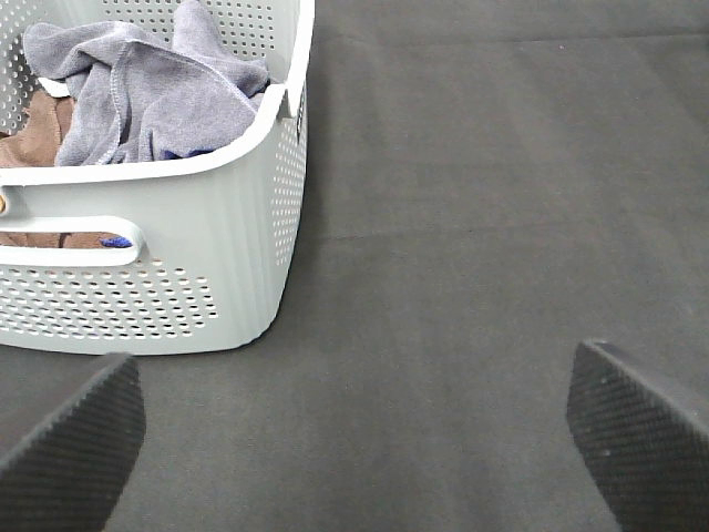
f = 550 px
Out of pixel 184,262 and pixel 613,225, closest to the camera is pixel 184,262.
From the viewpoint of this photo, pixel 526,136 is 57.4 cm away.
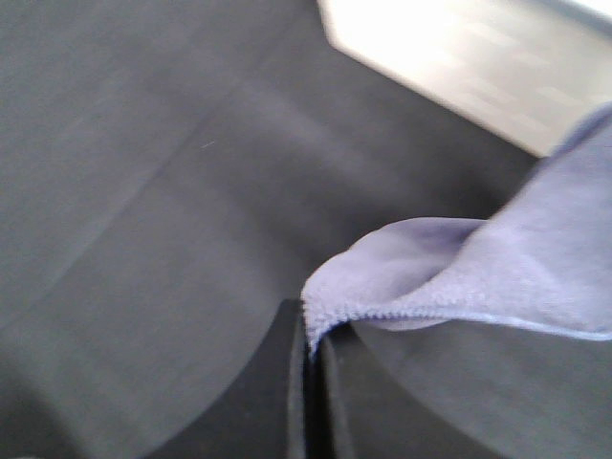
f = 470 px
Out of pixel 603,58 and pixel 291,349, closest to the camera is pixel 291,349.
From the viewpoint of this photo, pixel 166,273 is 49.1 cm away.
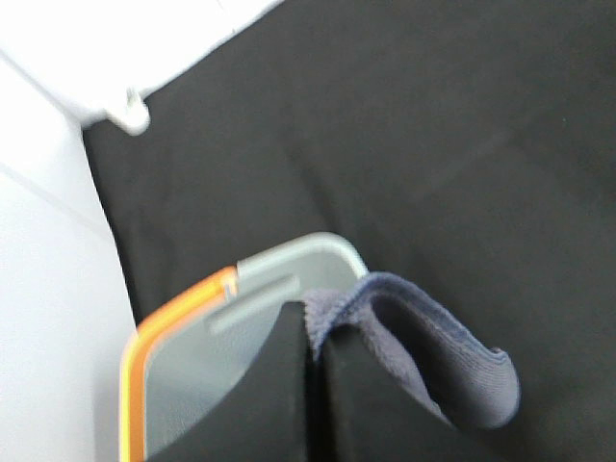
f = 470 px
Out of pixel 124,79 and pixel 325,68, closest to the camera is pixel 325,68.
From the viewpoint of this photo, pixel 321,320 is 10.4 cm away.
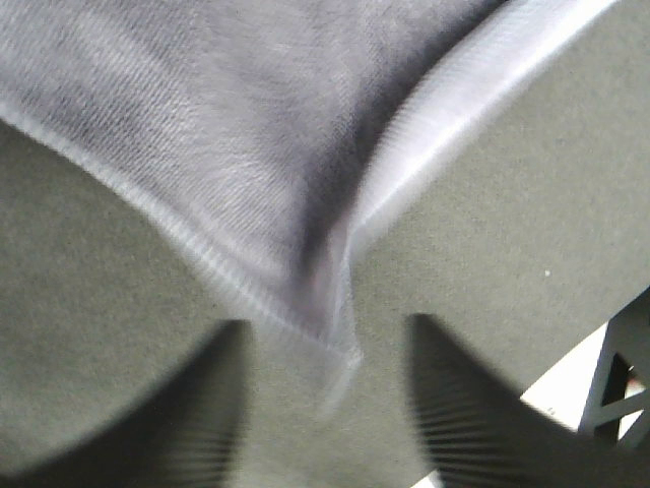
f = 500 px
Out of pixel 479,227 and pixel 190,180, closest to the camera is pixel 190,180.
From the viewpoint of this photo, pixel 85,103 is 14.7 cm away.
